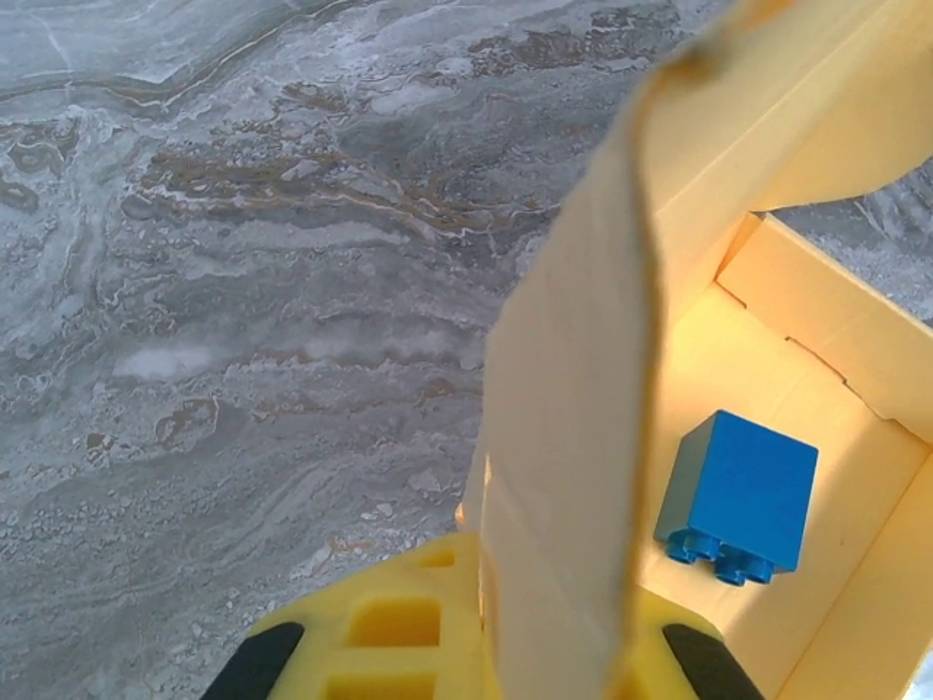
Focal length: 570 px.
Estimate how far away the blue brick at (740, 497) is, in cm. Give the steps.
Physical size ~ 4.8 cm
Edge pixels: (717, 578), (762, 426)
Size in pixels = sqrt((762 - 717)**2 + (578 - 426)**2) = 159 px
Distance = focal length * physical size / size in pixels = 570 * 4.8 / 159 = 17.2 cm
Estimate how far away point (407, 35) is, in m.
0.281
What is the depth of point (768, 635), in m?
0.179
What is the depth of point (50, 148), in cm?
24.0
